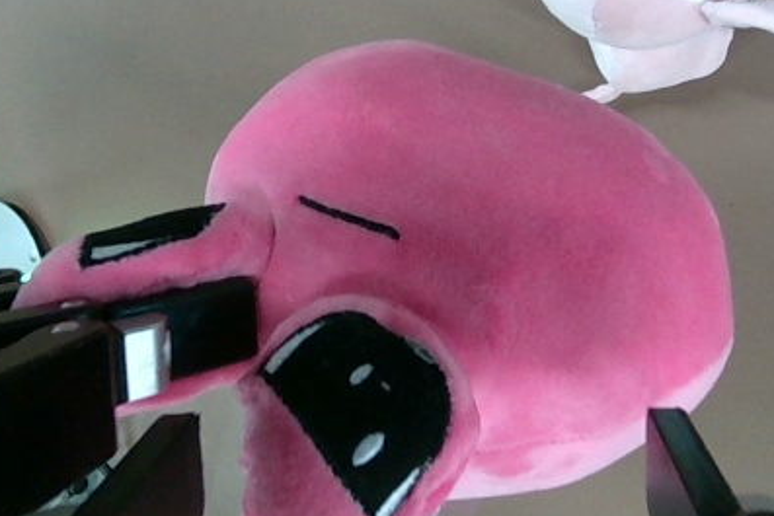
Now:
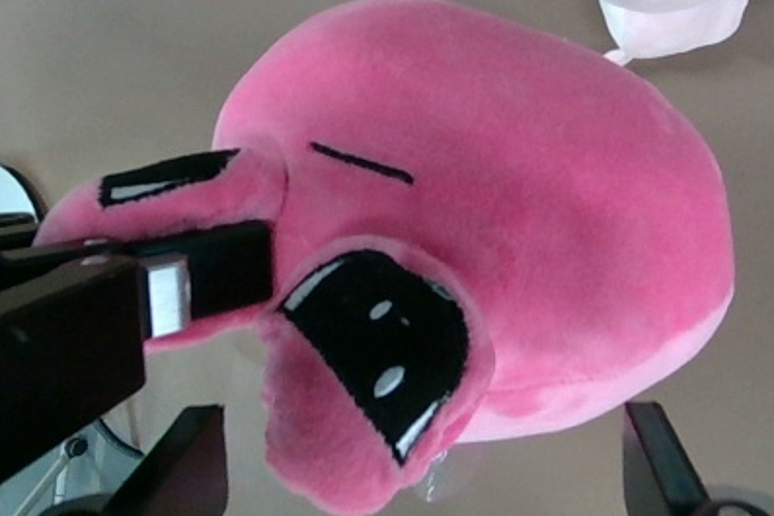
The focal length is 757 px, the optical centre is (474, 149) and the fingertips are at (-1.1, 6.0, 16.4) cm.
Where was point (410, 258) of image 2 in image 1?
[393, 318]
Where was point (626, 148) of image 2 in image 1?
[619, 200]
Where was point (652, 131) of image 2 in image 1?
[646, 181]
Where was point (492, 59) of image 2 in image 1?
[482, 109]
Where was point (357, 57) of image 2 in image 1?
[346, 109]
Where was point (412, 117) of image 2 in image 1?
[399, 171]
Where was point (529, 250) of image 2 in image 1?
[517, 307]
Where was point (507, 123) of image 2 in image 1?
[496, 176]
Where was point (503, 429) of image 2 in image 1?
[495, 488]
